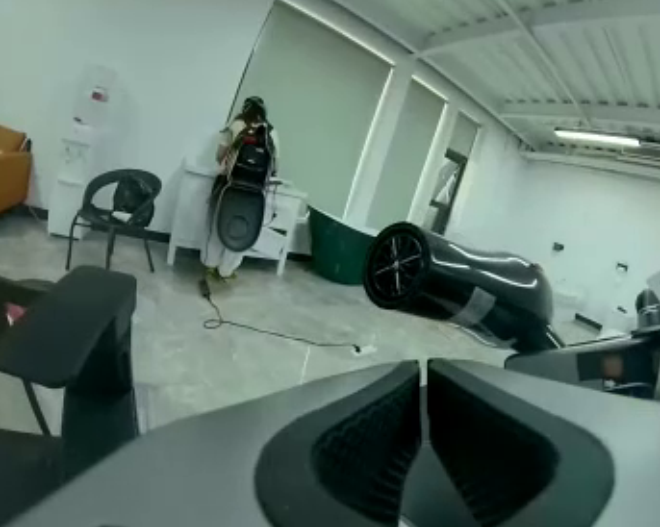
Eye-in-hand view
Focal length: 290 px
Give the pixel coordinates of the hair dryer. (458, 279)
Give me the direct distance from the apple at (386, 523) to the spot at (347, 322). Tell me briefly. I can't see the apple here.
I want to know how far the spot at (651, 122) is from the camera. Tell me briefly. Maybe 1.61 m.
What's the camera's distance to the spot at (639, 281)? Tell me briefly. The camera is 2.61 m from the spot at (639, 281).
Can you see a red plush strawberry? no
